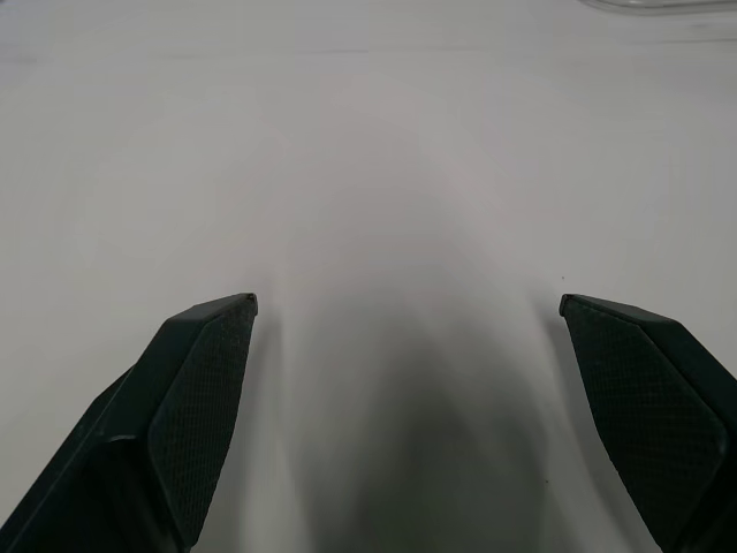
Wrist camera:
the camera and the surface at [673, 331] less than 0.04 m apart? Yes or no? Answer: no
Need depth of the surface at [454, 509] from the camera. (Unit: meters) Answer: 0.09
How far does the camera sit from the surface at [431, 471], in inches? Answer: 4
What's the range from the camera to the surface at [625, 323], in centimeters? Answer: 8
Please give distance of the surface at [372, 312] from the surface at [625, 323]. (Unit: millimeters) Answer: 62
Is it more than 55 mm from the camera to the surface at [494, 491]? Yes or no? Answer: yes
